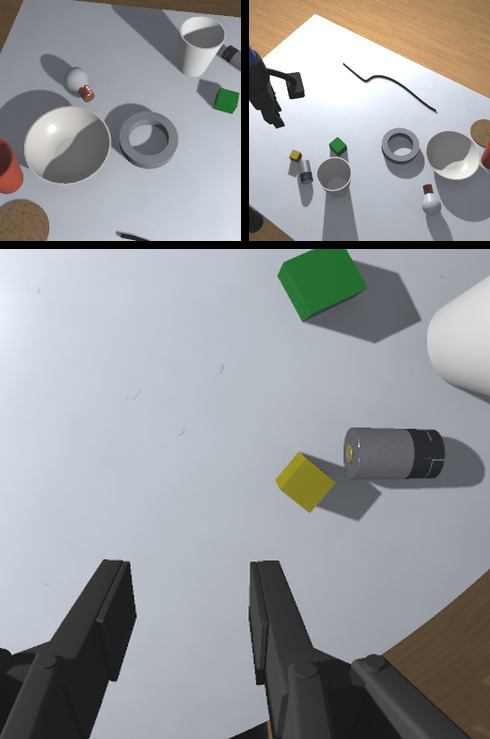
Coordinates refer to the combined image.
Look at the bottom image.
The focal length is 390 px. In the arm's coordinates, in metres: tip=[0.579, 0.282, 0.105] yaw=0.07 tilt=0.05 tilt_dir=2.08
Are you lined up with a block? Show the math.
Block: pixel (304, 482)
Spot straight below the gripper: (208, 489)
Error right in the picture: about 0.060 m
Error up in the picture: about 0.010 m
Picture right, in the arm's axes = (cos(yaw), sin(yaw)) = (cos(0.07), sin(0.07)) = (0.998, 0.070)
Picture up, in the arm's axes = (-sin(yaw), cos(yaw)) = (-0.070, 0.998)
Move = error right * picture right + error up * picture up = 0.060 * (0.998, 0.070) + 0.010 * (-0.070, 0.998) = (0.059, 0.014) m
New position = tip + move = (0.579, 0.282) + (0.059, 0.014) = (0.638, 0.296) m
Length of the move = sqrt(0.059^2 + 0.014^2) = 0.061 m
Lined up (within 0.02 m)? 0.061 >= 0.02, so no
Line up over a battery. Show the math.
Battery: pixel (393, 453)
Spot straight below the gripper: (208, 489)
Error right in the picture: about 0.113 m
Error up in the picture: about 0.028 m
Picture right, in the arm's axes = (cos(yaw), sin(yaw)) = (cos(0.07), sin(0.07)) = (0.998, 0.070)
Picture up, in the arm's axes = (-sin(yaw), cos(yaw)) = (-0.070, 0.998)
Move = error right * picture right + error up * picture up = 0.113 * (0.998, 0.070) + 0.028 * (-0.070, 0.998) = (0.111, 0.036) m
New position = tip + move = (0.579, 0.282) + (0.111, 0.036) = (0.690, 0.318) m
Length of the move = sqrt(0.111^2 + 0.036^2) = 0.117 m
Lined up before the move (within 0.02 m)? 0.117 >= 0.02, so no
